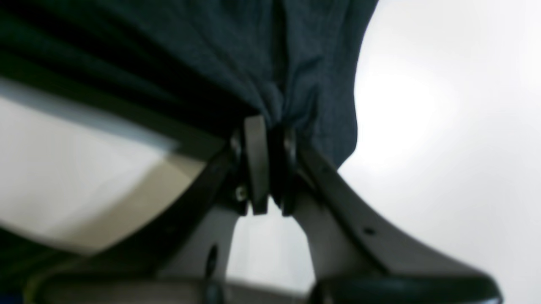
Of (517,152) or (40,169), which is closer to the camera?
(40,169)

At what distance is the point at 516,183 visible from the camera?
170 millimetres

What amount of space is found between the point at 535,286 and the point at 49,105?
351 mm

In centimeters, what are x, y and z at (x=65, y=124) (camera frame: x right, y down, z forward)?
(-11.5, -1.5, 12.8)

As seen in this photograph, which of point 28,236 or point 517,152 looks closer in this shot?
point 28,236

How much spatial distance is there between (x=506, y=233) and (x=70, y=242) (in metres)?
0.287

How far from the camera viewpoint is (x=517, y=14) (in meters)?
0.180

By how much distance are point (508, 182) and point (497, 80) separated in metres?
0.077

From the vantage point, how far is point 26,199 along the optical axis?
4.88 inches

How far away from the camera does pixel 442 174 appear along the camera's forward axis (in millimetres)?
161

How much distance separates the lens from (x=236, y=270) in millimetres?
142

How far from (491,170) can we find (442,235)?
0.062 meters

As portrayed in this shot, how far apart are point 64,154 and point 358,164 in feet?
0.571

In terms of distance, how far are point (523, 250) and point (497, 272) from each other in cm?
2.8

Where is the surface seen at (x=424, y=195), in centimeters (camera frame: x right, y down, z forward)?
(10.5, 3.0, 15.8)

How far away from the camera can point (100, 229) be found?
0.423 feet

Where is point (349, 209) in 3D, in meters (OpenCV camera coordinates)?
(0.021, 0.016, 0.063)

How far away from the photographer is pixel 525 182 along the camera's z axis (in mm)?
172

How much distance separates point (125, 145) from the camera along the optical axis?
132 millimetres

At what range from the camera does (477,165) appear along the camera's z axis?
16.5cm

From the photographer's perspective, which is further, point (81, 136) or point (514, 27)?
point (514, 27)
